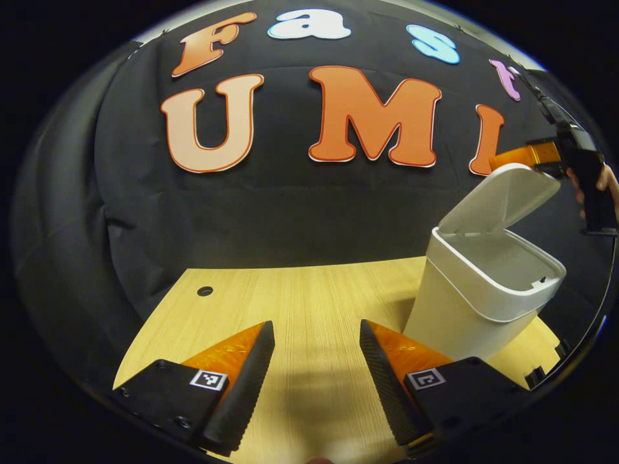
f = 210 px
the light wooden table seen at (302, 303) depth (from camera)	49 cm
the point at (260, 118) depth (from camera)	40 cm
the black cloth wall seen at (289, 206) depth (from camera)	52 cm
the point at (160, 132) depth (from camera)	38 cm
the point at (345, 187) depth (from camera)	50 cm
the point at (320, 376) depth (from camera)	28 cm
